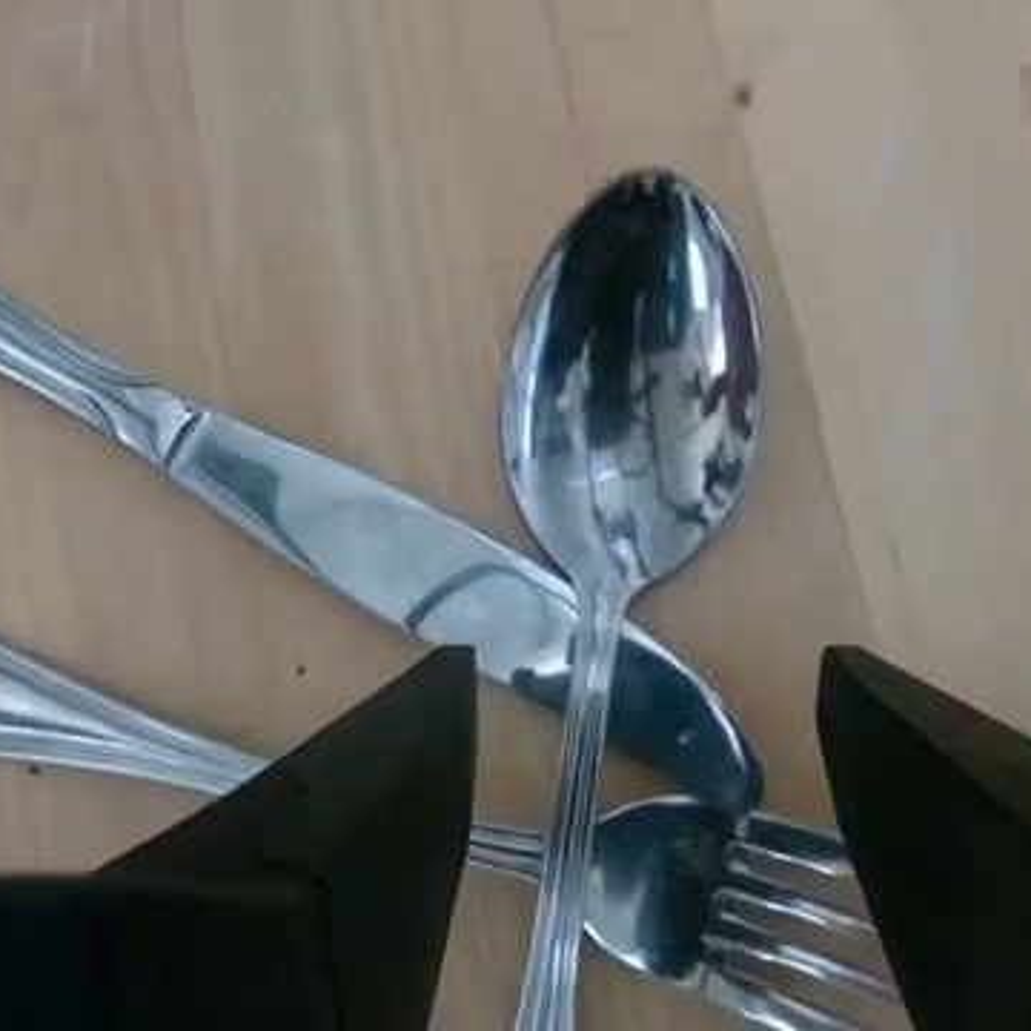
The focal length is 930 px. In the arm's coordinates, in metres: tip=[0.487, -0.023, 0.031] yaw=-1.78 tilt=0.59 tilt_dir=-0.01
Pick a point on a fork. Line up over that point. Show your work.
Fork: at (720, 857)
Where the gripper would land: (663, 689)
Gap right in the image: about 0.007 m
Gap up in the image: about -0.023 m
Image right, in the arm's axes = (cos(yaw), sin(yaw)) = (cos(-1.78), sin(-1.78)) = (-0.208, -0.978)
Image up, in the arm's axes = (-sin(yaw), cos(yaw)) = (0.978, -0.208)
Move = gap right * image right + gap up * image up = 0.007 * (-0.208, -0.978) + (-0.023) * (0.978, -0.208) = (-0.024, -0.002) m
Target = tip + move = (0.487, -0.023) + (-0.024, -0.002) = (0.463, -0.025) m
Length of the move = sqrt((-0.024)^2 + (-0.002)^2) = 0.024 m
Lined up to begin with (within 0.02 m)? 0.024 >= 0.02, so no
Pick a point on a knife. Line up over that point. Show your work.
Knife: at (250, 502)
Where the gripper would land: (663, 689)
Gap right in the image: about -0.066 m
Gap up in the image: about 0.030 m
Image right, in the arm's axes = (cos(yaw), sin(yaw)) = (cos(-1.78), sin(-1.78)) = (-0.208, -0.978)
Image up, in the arm's axes = (-sin(yaw), cos(yaw)) = (0.978, -0.208)
Move = gap right * image right + gap up * image up = -0.066 * (-0.208, -0.978) + 0.030 * (0.978, -0.208) = (0.043, 0.058) m
Target = tip + move = (0.487, -0.023) + (0.043, 0.058) = (0.530, 0.035) m
Length of the move = sqrt(0.043^2 + 0.058^2) = 0.072 m
Lined up to begin with (within 0.02 m)? 0.072 >= 0.02, so no
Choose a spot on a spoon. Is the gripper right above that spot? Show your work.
Spoon: at (634, 376)
Where the gripper would land: (663, 689)
Gap right in the image: about -0.003 m
Gap up in the image: about 0.043 m
Image right, in the arm's axes = (cos(yaw), sin(yaw)) = (cos(-1.78), sin(-1.78)) = (-0.208, -0.978)
Image up, in the arm's axes = (-sin(yaw), cos(yaw)) = (0.978, -0.208)
Move = gap right * image right + gap up * image up = -0.003 * (-0.208, -0.978) + 0.043 * (0.978, -0.208) = (0.043, -0.006) m
Target = tip + move = (0.487, -0.023) + (0.043, -0.006) = (0.530, -0.029) m
Length of the move = sqrt(0.043^2 + (-0.006)^2) = 0.043 m
Lined up (within 0.02 m)? 0.043 >= 0.02, so no
